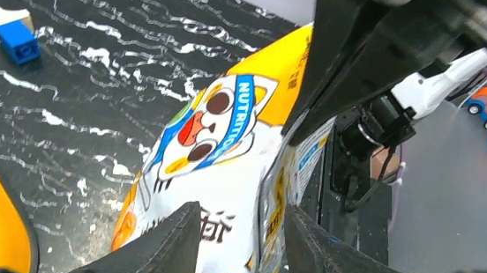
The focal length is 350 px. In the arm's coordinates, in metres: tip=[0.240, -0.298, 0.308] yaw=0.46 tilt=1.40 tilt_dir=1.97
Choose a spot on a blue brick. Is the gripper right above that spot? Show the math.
Blue brick: pixel (18, 40)
Where the gripper would land: (216, 239)
Error right in the picture ≈ -0.219 m
Error up in the picture ≈ 0.297 m
Picture right, in the arm's axes = (cos(yaw), sin(yaw)) = (cos(0.46), sin(0.46)) = (0.896, 0.444)
Picture up, in the arm's axes = (-sin(yaw), cos(yaw)) = (-0.444, 0.896)
Move = error right · picture right + error up · picture up = -0.219 · (0.896, 0.444) + 0.297 · (-0.444, 0.896) = (-0.328, 0.169) m
Goal = tip + move = (0.240, -0.298) + (-0.328, 0.169) = (-0.088, -0.129) m
Length of the move = √((-0.328)² + 0.169²) = 0.369 m
Lined up (within 0.02 m)? 0.369 ≥ 0.02, so no
